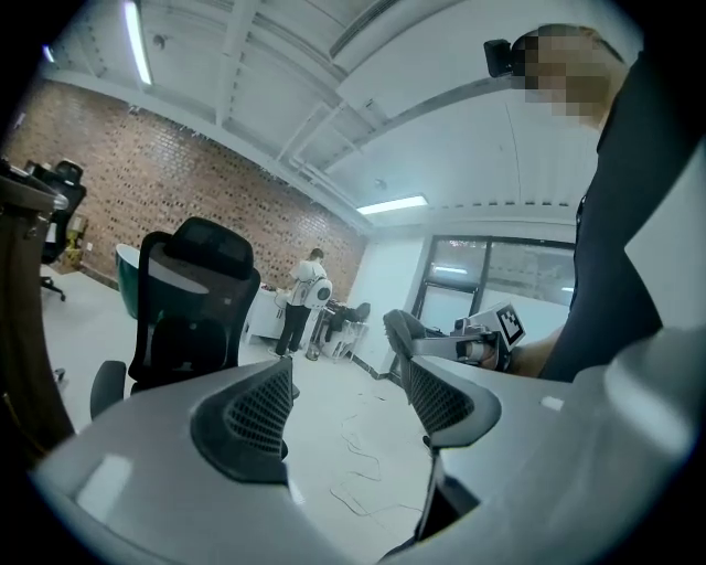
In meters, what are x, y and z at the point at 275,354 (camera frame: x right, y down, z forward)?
(-1.055, 1.007, 2.044)

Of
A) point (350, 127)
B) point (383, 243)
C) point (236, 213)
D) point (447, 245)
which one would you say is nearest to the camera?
point (350, 127)

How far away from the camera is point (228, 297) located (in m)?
0.628

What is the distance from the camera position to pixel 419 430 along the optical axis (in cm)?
135.5

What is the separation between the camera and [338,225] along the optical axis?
316.0cm

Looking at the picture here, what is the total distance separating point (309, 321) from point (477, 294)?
254.4 cm

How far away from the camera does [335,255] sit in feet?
10.543

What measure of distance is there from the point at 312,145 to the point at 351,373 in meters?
3.443

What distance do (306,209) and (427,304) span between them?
8.654 feet

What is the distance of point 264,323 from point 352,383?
147.0cm

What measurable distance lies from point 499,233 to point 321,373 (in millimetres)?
3308

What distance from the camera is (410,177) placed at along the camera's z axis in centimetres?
202.8

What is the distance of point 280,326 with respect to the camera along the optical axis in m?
2.289

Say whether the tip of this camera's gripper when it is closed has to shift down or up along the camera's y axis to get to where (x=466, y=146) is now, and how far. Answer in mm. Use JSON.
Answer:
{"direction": "up", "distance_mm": 1440}

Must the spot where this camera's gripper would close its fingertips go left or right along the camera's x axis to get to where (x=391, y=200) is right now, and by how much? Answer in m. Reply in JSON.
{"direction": "right", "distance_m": 0.499}

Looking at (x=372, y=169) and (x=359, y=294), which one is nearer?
(x=372, y=169)

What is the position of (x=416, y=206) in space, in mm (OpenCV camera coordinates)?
(1125, -1313, 2708)

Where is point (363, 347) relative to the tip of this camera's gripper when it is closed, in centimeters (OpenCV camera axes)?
(18.2, 113.1, 274.9)

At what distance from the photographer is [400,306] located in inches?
102.96

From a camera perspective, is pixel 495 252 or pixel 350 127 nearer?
pixel 350 127

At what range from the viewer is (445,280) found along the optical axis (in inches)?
99.53

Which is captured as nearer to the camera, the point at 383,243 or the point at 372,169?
the point at 372,169

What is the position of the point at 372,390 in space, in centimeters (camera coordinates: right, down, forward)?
(26.7, 150.2, 204.4)

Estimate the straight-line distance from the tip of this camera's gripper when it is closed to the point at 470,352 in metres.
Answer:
0.173

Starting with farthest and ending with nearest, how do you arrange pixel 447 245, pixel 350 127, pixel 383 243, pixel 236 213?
pixel 383 243
pixel 447 245
pixel 236 213
pixel 350 127

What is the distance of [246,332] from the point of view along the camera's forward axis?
211.6 centimetres

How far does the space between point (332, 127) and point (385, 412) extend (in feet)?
10.502
